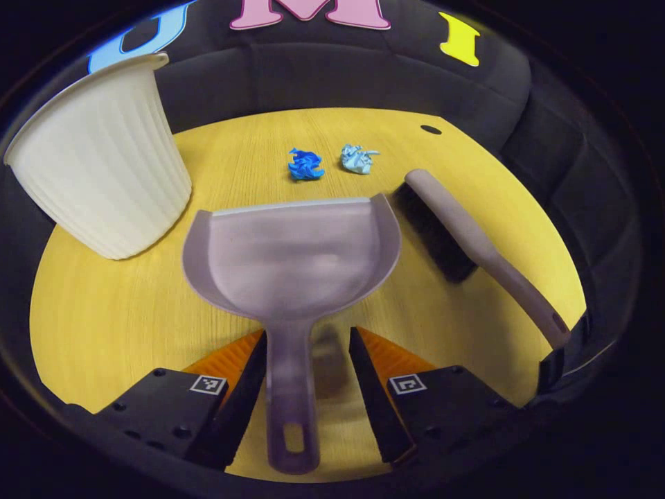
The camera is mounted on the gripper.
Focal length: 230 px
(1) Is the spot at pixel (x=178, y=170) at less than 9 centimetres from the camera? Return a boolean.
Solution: false
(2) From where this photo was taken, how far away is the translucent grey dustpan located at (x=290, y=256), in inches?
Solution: ~7.2 inches
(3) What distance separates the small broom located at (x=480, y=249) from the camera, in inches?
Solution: ~6.6 inches
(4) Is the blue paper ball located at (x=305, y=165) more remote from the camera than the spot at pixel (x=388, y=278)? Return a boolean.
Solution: true
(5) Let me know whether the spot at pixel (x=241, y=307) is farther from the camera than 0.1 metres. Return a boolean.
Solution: true
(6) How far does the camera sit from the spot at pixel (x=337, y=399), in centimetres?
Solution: ~13.6 centimetres
